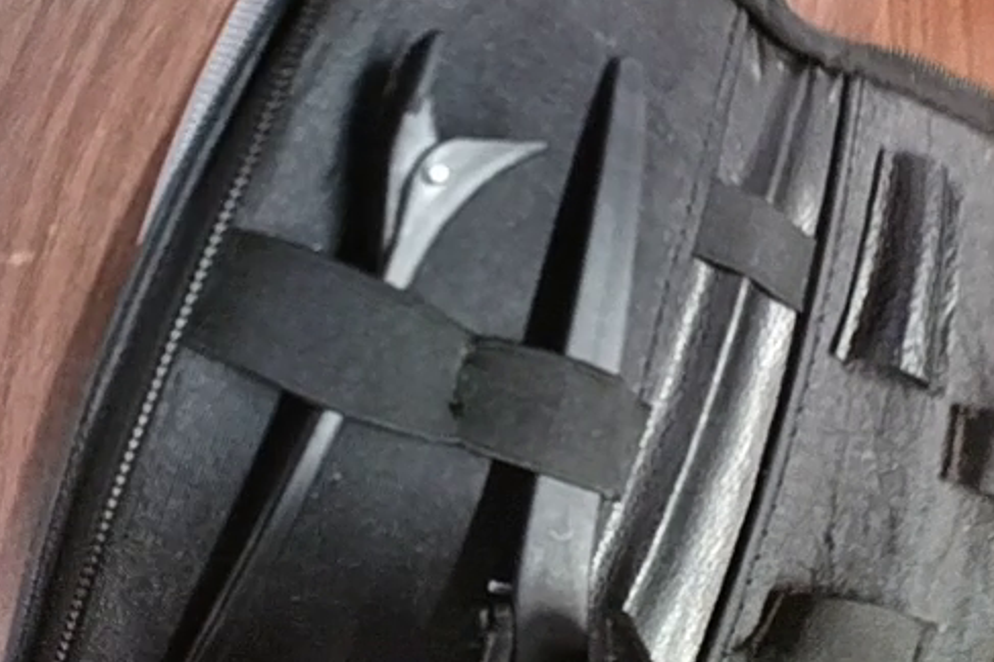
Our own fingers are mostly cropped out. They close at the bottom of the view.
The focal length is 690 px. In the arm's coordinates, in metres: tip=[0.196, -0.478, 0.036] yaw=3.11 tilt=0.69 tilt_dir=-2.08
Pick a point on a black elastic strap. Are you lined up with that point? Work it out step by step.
Black elastic strap: at (752, 240)
Going straight down, the gripper lands at: (547, 642)
Error right in the picture ≈ 0.049 m
Error up in the picture ≈ 0.069 m
Picture right, in the arm's axes = (cos(yaw), sin(yaw)) = (cos(3.11), sin(3.11)) = (-1.000, 0.032)
Picture up, in the arm's axes = (-sin(yaw), cos(yaw)) = (-0.032, -1.000)
Move = error right × picture right + error up × picture up = 0.049 × (-1.000, 0.032) + 0.069 × (-0.032, -1.000) = (-0.051, -0.067) m
Target = tip + move = (0.196, -0.478) + (-0.051, -0.067) = (0.145, -0.545) m
Length of the move = √((-0.051)² + (-0.067)²) = 0.084 m
Lined up (within 0.02 m)? 0.084 ≥ 0.02, so no
